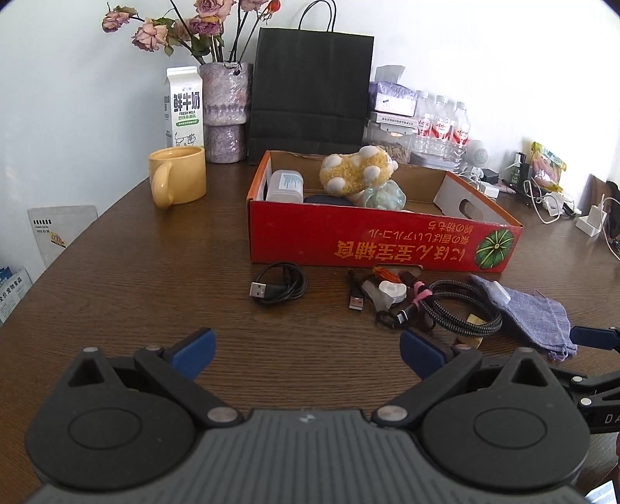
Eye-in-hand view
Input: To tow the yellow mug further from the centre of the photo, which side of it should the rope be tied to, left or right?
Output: left
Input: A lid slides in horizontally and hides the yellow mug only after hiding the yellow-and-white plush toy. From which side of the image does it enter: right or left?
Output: right
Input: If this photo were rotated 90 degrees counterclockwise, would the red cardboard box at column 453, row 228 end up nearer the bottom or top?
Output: top
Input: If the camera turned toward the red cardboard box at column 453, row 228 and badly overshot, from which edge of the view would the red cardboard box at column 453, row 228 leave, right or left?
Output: left
